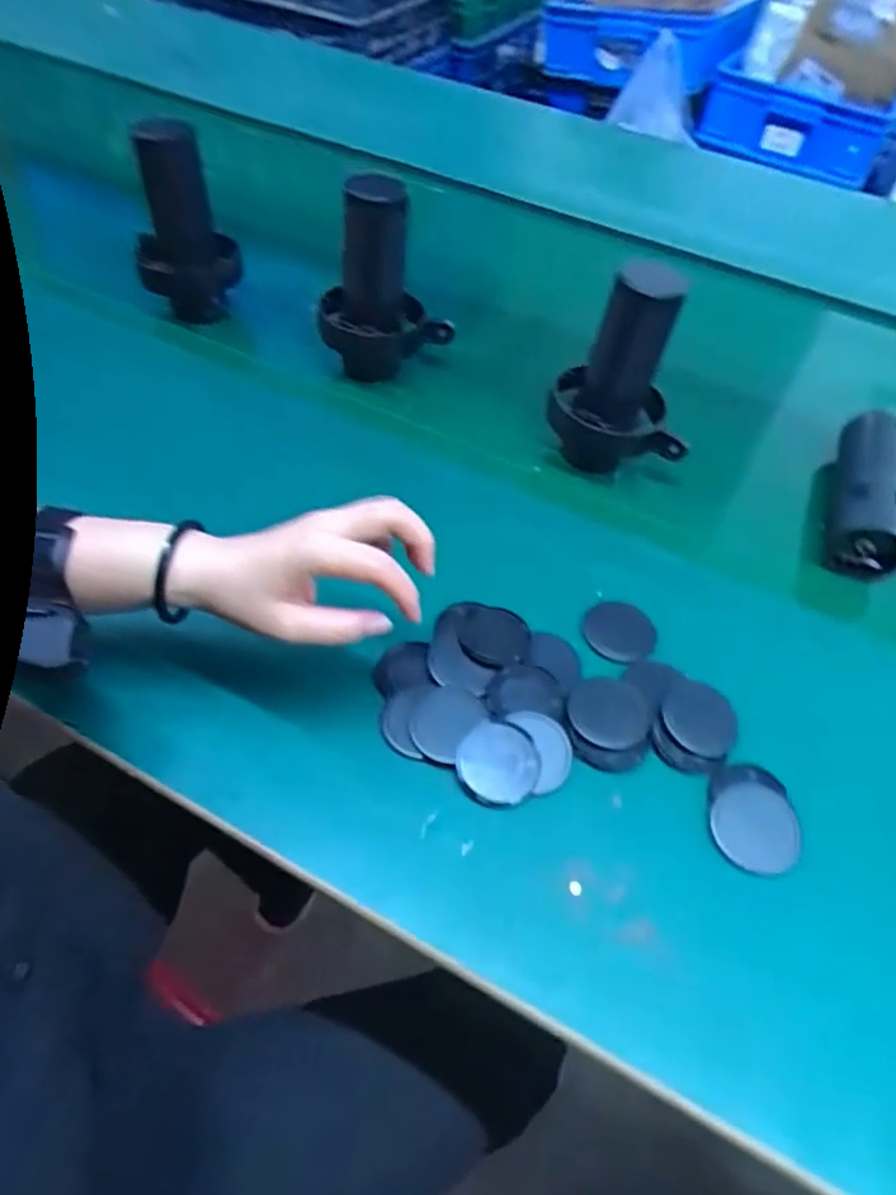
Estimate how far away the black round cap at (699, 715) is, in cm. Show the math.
Opposite edges: (699, 681), (699, 758)
True span ≈ 4.9 cm
Apparent span = 758 - 681 = 77 px
Focal length ≈ 740 px
Distance = focal length × true span / apparent span = 740 × 4.9 / 77 = 47.1 cm
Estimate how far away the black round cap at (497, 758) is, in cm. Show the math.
Opposite edges: (497, 721), (497, 807)
True span ≈ 5.2 cm
Apparent span = 807 - 721 = 86 px
Distance = focal length × true span / apparent span = 740 × 5.2 / 86 = 44.7 cm
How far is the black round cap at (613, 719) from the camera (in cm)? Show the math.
Opposite edges: (566, 714), (650, 714)
True span ≈ 5.4 cm
Apparent span = 650 - 566 = 84 px
Distance = focal length × true span / apparent span = 740 × 5.4 / 84 = 47.6 cm
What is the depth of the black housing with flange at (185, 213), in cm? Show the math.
Opposite edges: (181, 120), (190, 324)
True span ≈ 19.1 cm
Apparent span = √((190 - 181)² + (324 - 120)²) = 204 px
Distance = focal length × true span / apparent span = 740 × 19.1 / 204 = 69.3 cm
